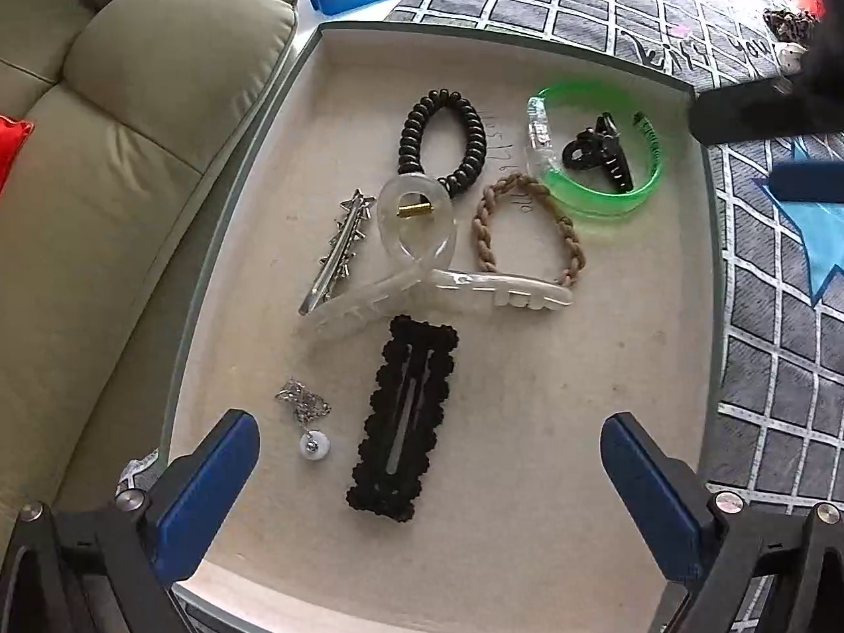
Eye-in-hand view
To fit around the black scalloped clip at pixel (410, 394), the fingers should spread 1.1 inches.
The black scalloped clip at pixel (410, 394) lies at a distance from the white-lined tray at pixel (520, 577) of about 3.8 inches.
